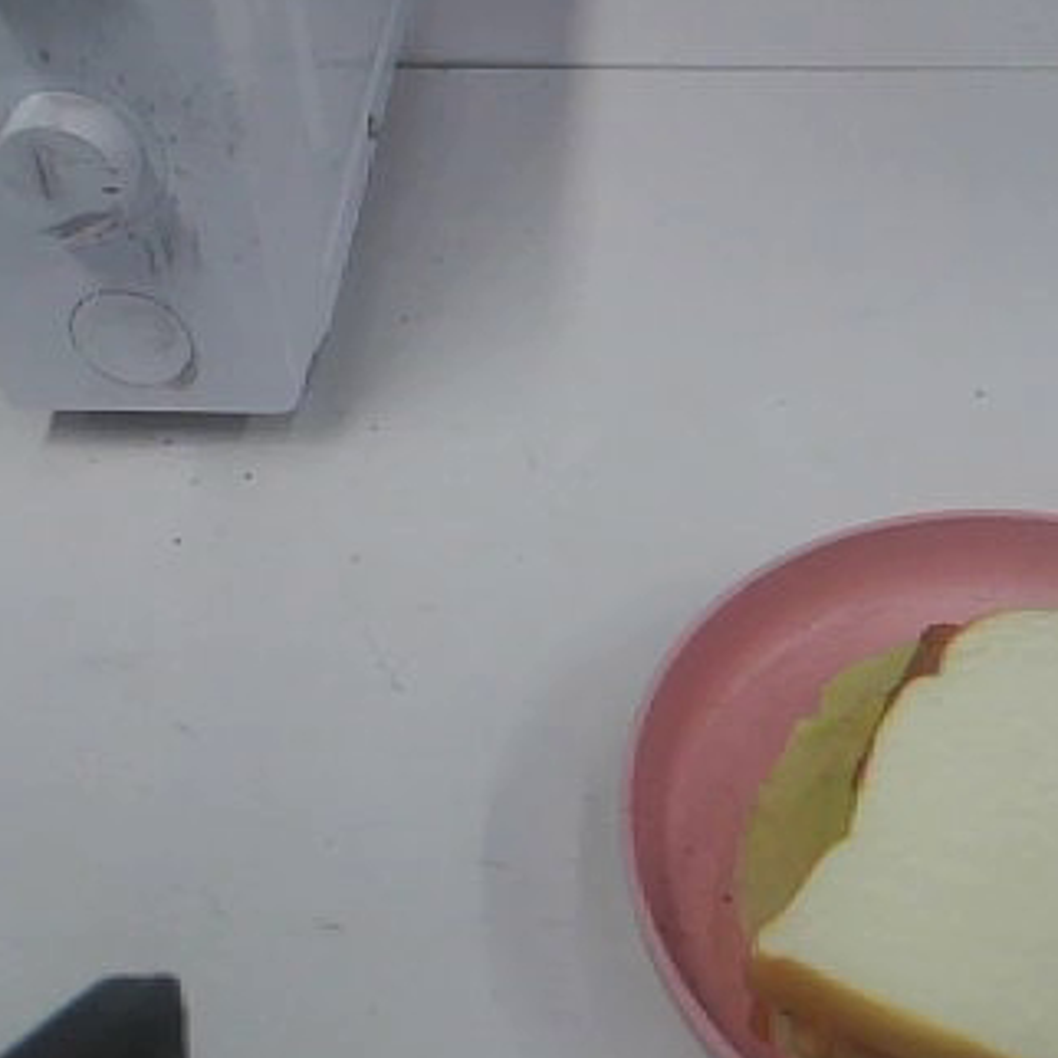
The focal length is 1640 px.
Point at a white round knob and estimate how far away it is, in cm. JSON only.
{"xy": [67, 152], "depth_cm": 43.4}
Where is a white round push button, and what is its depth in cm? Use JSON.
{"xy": [133, 340], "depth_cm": 50.0}
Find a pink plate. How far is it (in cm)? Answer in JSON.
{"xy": [846, 596], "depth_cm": 46.5}
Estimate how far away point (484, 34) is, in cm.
71.2
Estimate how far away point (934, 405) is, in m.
0.549
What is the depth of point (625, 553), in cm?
50.2
